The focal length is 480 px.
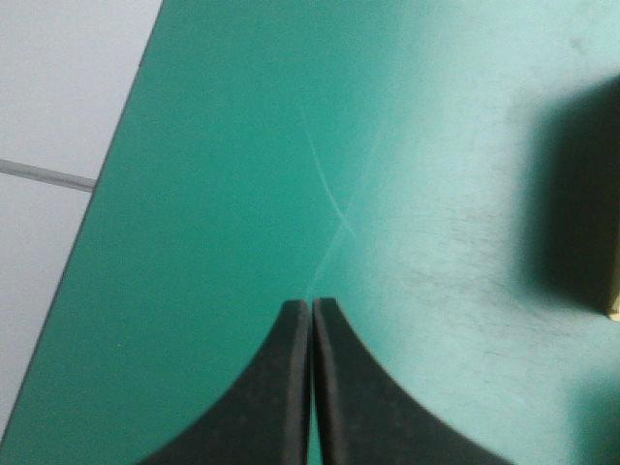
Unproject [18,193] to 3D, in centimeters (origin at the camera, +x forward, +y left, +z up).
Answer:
(38.2, 22.7, 1.2)

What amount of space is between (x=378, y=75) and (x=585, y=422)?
0.904 ft

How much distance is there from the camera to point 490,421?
12.40 inches

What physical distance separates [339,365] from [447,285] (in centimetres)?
26.6

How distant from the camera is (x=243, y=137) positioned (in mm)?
368

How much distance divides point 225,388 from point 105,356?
0.299ft

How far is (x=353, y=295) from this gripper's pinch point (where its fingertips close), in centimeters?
22.2

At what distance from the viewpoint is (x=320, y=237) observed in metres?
0.35

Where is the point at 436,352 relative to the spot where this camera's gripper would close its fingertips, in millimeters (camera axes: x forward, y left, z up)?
(206, -87, -66)

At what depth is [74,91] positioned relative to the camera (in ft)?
1.29

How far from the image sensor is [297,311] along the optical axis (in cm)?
10.7

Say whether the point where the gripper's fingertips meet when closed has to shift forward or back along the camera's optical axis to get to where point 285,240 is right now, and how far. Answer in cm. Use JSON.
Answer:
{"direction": "forward", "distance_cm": 23.0}

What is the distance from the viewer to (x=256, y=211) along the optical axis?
35.7 cm

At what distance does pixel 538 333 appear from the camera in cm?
32.2

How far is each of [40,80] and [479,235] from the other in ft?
1.21

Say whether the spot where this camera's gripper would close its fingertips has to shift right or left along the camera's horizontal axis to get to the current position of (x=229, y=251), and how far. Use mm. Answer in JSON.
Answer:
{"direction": "left", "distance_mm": 58}

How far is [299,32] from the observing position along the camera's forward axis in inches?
14.89

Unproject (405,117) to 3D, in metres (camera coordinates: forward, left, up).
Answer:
(0.358, -0.074, 0.068)

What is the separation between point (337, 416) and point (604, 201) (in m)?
0.33

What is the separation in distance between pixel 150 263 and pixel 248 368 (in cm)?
29.2

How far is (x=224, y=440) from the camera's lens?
64 millimetres

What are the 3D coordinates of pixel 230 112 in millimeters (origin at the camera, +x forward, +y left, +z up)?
(373, 59, 75)
